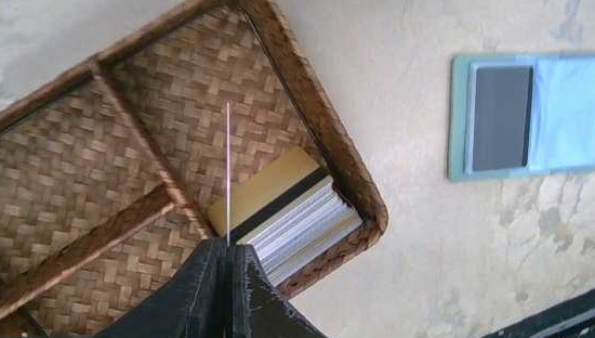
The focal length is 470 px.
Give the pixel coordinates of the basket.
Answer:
[328, 143]

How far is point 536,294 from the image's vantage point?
1.518 ft

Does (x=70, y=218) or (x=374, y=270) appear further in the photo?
(x=374, y=270)

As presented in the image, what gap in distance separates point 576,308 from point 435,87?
269 mm

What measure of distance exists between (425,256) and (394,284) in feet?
0.122

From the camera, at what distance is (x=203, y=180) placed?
1.165 ft

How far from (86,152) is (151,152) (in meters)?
0.090

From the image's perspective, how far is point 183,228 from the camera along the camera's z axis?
1.169ft

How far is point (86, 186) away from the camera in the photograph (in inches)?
13.06

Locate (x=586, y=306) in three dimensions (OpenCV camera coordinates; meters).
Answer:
(0.281, 0.134, 0.482)

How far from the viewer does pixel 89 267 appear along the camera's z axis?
1.117ft

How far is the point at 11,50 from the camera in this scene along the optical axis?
0.304 meters

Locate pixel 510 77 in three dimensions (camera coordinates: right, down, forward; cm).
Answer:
(17.5, -7.6, 40.5)

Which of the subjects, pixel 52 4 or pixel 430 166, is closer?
pixel 52 4

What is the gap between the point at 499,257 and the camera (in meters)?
0.444

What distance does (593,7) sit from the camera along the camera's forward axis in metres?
0.426

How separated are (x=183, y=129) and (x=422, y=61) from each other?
0.200m
